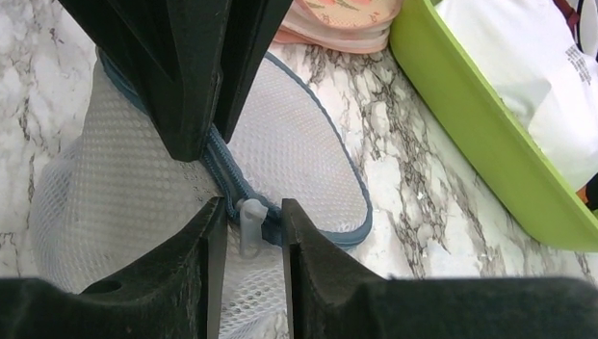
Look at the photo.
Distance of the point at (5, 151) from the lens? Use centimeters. about 24.7 cm
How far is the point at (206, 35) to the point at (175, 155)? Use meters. about 0.056 m
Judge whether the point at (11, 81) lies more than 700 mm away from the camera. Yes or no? no
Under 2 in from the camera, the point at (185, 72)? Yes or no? no
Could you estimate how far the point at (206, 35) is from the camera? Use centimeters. about 9.5 cm
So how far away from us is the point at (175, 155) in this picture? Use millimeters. about 140 mm
